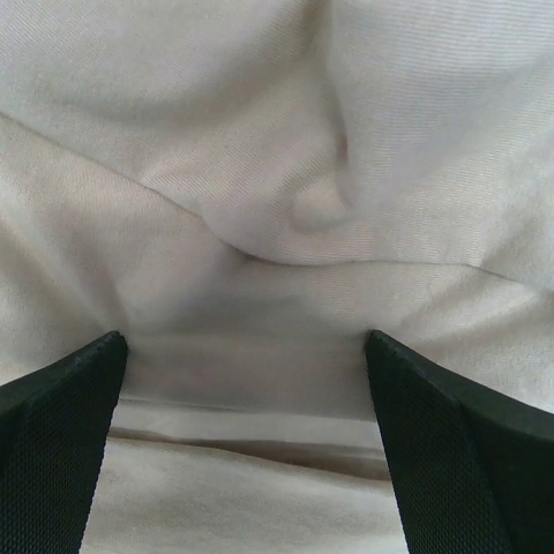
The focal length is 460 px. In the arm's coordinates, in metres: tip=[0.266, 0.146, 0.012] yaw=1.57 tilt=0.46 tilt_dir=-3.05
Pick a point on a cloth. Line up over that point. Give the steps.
Cloth: at (244, 185)
Where the gripper would land: (244, 336)
Error right in the picture ≈ 0.000 m
Error up in the picture ≈ 0.050 m
Picture right, in the arm's axes = (cos(yaw), sin(yaw)) = (cos(1.57), sin(1.57)) = (0.001, 1.000)
Picture up, in the arm's axes = (-sin(yaw), cos(yaw)) = (-1.000, 0.001)
Move = error right × picture right + error up × picture up = 0.000 × (0.001, 1.000) + 0.050 × (-1.000, 0.001) = (-0.050, 0.000) m
Goal = tip + move = (0.266, 0.146) + (-0.050, 0.000) = (0.216, 0.146) m
Length of the move = √((-0.050)² + 0.000²) = 0.050 m
Lined up to begin with (within 0.02 m)? 0.050 ≥ 0.02, so no
